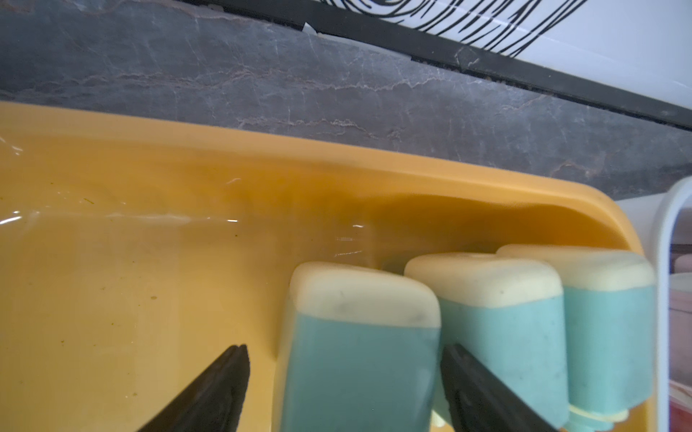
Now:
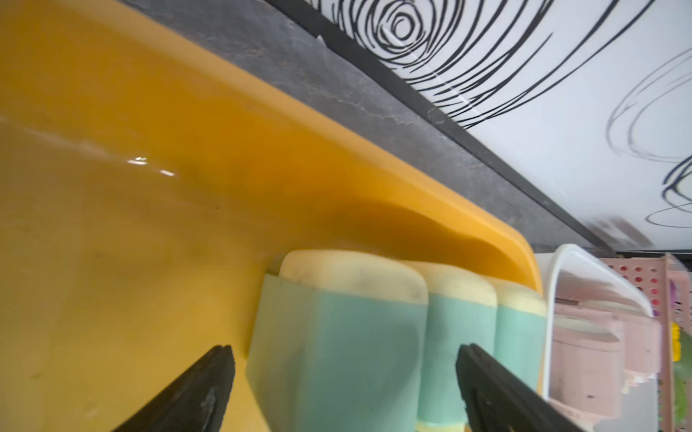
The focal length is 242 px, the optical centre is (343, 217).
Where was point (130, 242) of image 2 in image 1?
[173, 281]
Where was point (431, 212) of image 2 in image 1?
[448, 193]
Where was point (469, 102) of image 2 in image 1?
[510, 22]
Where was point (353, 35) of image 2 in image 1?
[343, 4]
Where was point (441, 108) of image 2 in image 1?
[473, 43]
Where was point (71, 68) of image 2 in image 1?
[70, 168]
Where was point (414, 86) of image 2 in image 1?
[431, 31]
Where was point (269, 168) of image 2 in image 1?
[259, 193]
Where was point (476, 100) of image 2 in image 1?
[519, 17]
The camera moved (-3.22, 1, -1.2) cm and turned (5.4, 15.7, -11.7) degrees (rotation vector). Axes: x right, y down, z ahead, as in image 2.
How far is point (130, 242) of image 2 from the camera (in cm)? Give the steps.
In image 1: (173, 281)
Lens distortion: small
Without the rotation = (173, 281) rotated by (-5.4, -15.7, 11.7) degrees = (22, 273)
Shift in x = 22 - 130 = -108 px
Pixels from centre = 22 - 343 = -321 px
Depth = (focal length · move right - pixels from centre · move ahead) / shift = (242 · (-3.22) - (-321) · (-1.2)) / (-108) = (-779.24 - 385.2) / (-108) = -1164.44 / (-108) = 10.8 cm
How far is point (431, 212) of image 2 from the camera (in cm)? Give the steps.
In image 1: (448, 193)
Lens distortion: small
Without the rotation = (448, 193) rotated by (-5.4, -15.7, 11.7) degrees = (376, 230)
Shift in x = 376 - 431 = -55 px
Pixels from centre = 376 - 343 = 33 px
Depth = (focal length · move right - pixels from centre · move ahead) / shift = (242 · (-3.22) - 33 · (-1.2)) / (-55) = (-779.24 - (-39.6)) / (-55) = -739.64 / (-55) = 13.4 cm
